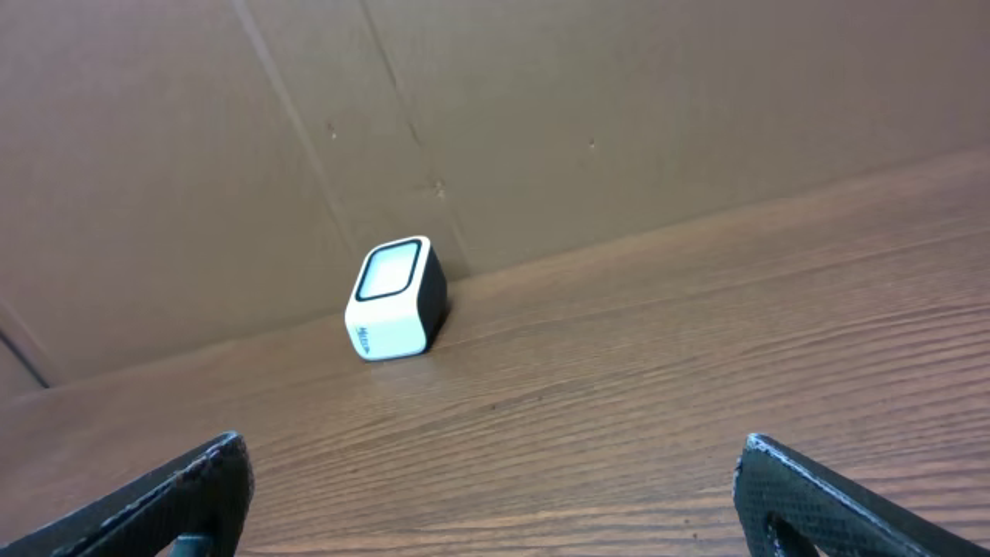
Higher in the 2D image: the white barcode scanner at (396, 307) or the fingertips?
the white barcode scanner at (396, 307)
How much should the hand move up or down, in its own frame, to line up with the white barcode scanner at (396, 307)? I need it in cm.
down: 17.1 centimeters
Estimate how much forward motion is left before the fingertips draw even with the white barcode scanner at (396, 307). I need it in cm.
~38.3 centimeters
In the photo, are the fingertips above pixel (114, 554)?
yep
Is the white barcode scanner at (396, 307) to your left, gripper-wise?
yep
